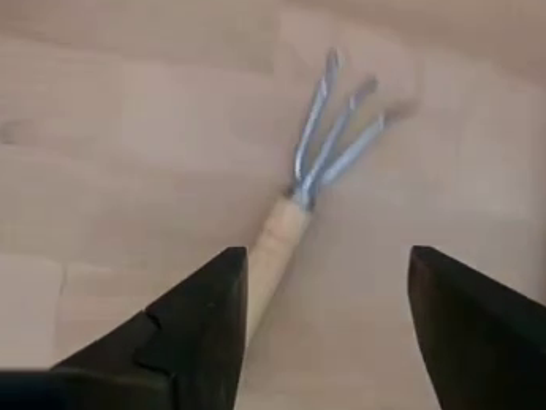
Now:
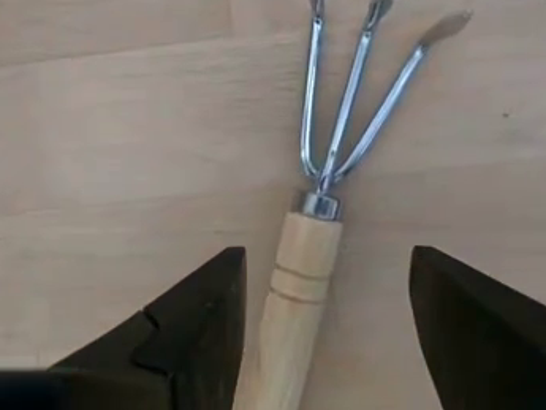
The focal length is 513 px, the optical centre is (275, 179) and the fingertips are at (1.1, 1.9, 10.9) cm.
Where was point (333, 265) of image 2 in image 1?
[300, 239]
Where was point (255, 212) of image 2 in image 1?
[254, 193]
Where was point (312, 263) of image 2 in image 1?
[289, 234]
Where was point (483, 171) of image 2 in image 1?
[404, 205]
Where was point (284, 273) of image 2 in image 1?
[269, 236]
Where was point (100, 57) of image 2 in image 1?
[173, 64]
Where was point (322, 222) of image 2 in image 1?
[300, 209]
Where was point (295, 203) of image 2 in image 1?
[285, 192]
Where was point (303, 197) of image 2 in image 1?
[291, 190]
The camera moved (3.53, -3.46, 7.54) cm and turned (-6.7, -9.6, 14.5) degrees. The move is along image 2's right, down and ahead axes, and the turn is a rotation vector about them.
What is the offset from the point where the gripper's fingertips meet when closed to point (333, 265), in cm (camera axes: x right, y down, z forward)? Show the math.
Match in image 1: (300, 239)
Lens distortion: small
Corrected for the turn = (300, 239) rotated by (6.7, 9.6, -14.5) degrees = (393, 161)
Shift in y = 161 - 265 = -104 px
Pixels from centre = 161 - 179 = -18 px
Depth = (focal length · move down - pixels from centre · move ahead) / shift = (513 · (-3.46) - (-18) · 7.54) / (-104) = (-1774.98 - (-135.72)) / (-104) = -1639.26 / (-104) = 15.8 cm
Right of the camera = (x - centre x) · depth / focal length = (333 - 275) · 15.8 / 513 = 1.8 cm
Down from the camera = (y - centre y) · depth / focal length = (265 - 179) · 15.8 / 513 = 2.6 cm
From the fingertips = (right, down, depth) - fingertips = (1.8, 2.6, 15.8) - (1.1, 1.9, 10.9) = (0.7, 0.7, 4.9) cm
Is that point where the fingertips would close? no
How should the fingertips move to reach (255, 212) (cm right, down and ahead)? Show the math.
Match in image 1: (254, 193)
Lens distortion: small
Corrected for the turn = (254, 193) rotated by (6.7, 9.6, -14.5) degrees = (336, 127)
Shift in y = 127 - 212 = -85 px
Pixels from centre = 127 - 179 = -52 px
Depth = (focal length · move down - pixels from centre · move ahead) / shift = (513 · (-3.46) - (-52) · 7.54) / (-85) = (-1774.98 - (-392.08)) / (-85) = -1382.9 / (-85) = 16.3 cm
Right of the camera = (x - centre x) · depth / focal length = (255 - 275) · 16.3 / 513 = -0.6 cm
Down from the camera = (y - centre y) · depth / focal length = (212 - 179) · 16.3 / 513 = 1.0 cm
From the fingertips = (right, down, depth) - fingertips = (-0.6, 1.0, 16.3) - (1.1, 1.9, 10.9) = (-1.7, -0.9, 5.4) cm
Is that point where the fingertips would close? no
